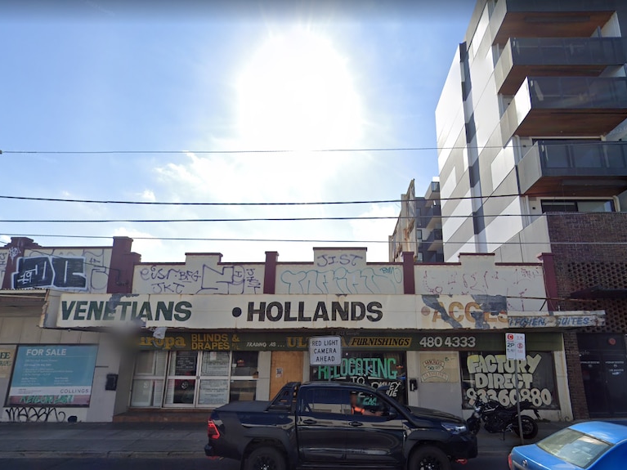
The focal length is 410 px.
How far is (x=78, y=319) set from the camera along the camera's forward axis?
11.9 m

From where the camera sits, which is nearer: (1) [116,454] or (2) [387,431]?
(2) [387,431]

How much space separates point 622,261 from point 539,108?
6.99 metres

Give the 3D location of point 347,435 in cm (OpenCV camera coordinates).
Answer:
(61, 358, 727)

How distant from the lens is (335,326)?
38.0 feet

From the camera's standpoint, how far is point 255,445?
740 centimetres

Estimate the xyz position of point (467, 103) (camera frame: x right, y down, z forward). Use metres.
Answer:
(9.98, -8.54, 26.36)

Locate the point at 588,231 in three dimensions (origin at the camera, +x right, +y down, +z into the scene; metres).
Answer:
(9.89, -0.12, 14.60)

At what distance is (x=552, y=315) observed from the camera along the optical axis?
1164 cm

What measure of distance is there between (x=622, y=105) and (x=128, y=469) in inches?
832

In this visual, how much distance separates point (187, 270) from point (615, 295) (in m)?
14.5

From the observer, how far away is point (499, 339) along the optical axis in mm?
13347

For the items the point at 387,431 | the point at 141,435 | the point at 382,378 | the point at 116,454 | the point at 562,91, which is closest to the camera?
the point at 387,431

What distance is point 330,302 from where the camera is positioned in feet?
38.5

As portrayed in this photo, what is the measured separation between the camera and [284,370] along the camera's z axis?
13.6 meters

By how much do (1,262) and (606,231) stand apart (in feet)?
71.1

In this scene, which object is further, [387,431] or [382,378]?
[382,378]

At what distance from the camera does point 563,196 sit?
59.5ft

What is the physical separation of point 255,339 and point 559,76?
1742 cm

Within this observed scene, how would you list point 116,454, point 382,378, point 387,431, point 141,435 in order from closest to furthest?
point 387,431 → point 116,454 → point 141,435 → point 382,378

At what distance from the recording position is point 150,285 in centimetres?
1421

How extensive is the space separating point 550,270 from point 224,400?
39.2 feet

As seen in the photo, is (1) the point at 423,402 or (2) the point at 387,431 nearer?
(2) the point at 387,431
